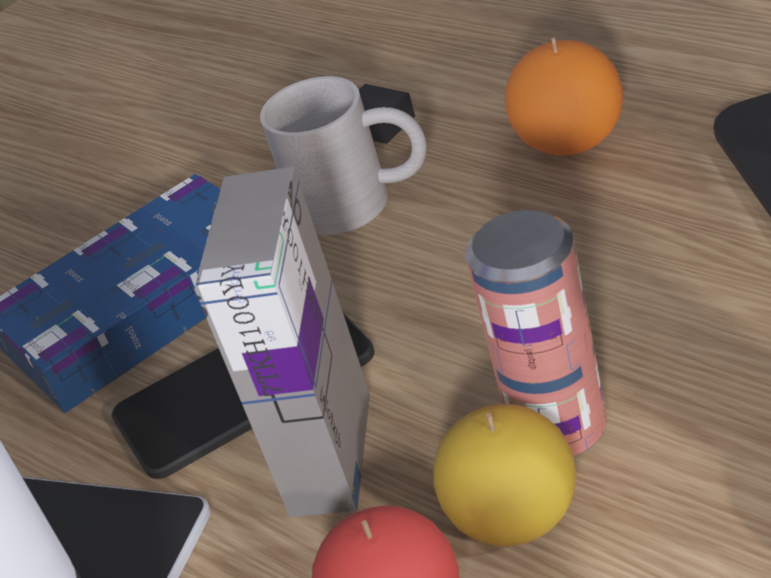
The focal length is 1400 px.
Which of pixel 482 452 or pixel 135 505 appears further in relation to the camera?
pixel 135 505

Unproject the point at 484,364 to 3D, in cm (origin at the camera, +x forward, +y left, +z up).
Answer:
(81.3, -5.7, -4.4)

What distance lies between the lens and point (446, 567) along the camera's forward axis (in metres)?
0.649

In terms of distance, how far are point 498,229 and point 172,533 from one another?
0.805ft

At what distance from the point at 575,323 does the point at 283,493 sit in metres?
0.182

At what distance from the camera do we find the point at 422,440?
778 mm

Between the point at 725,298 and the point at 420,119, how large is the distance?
12.01 inches

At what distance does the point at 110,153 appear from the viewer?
109.0 cm

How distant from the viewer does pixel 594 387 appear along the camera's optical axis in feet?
2.373

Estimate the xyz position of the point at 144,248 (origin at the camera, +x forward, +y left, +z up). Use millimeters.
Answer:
(915, 157, 26)

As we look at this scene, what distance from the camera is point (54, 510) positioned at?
2.594 feet

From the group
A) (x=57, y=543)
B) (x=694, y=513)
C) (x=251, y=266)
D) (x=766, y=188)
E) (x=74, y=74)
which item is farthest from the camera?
(x=74, y=74)

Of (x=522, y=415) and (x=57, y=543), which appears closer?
(x=57, y=543)

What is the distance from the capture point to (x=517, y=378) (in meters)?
0.706

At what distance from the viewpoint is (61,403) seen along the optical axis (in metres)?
0.860

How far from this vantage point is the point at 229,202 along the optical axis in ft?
2.292

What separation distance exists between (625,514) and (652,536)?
0.020 m
